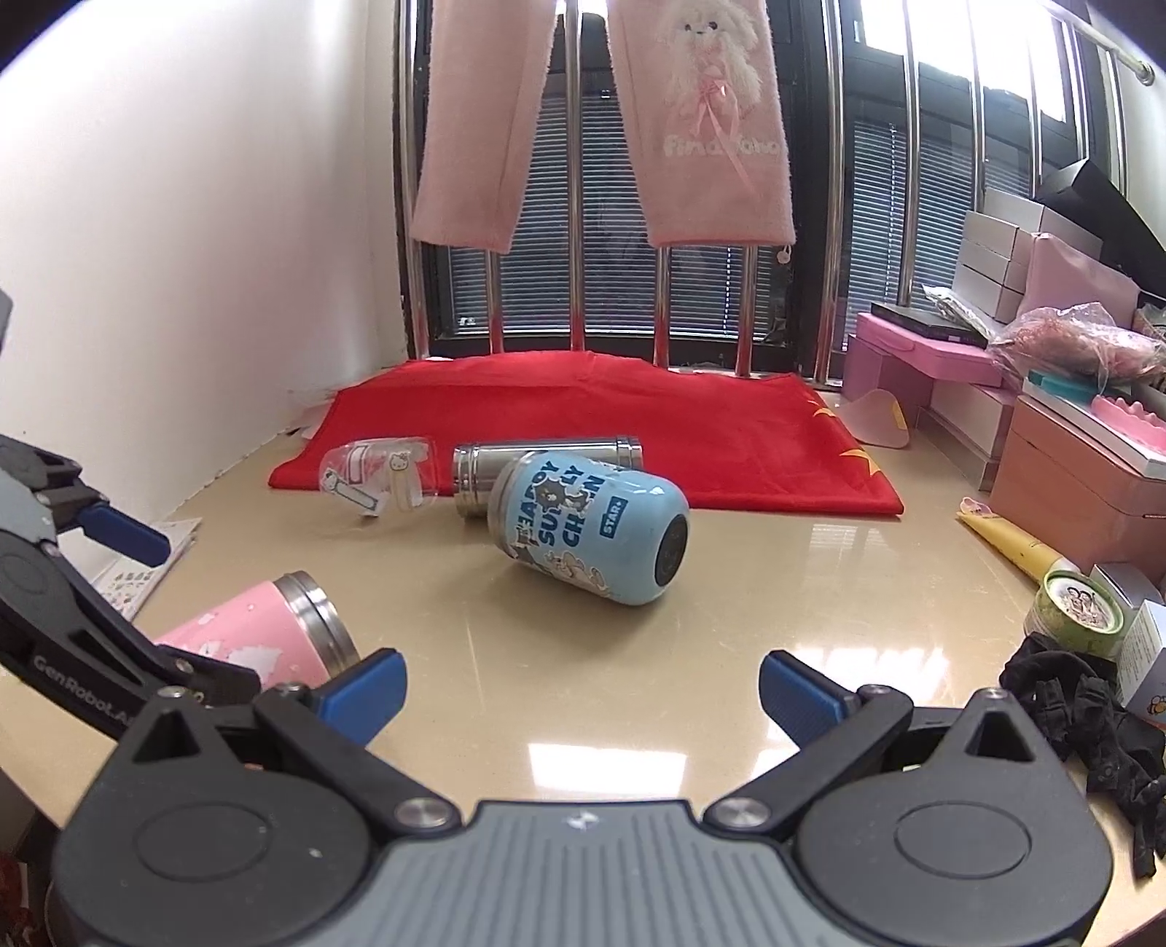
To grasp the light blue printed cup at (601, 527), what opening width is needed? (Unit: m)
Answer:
0.078
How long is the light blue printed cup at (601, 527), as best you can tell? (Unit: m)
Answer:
0.132
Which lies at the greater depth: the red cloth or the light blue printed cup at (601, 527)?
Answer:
red cloth
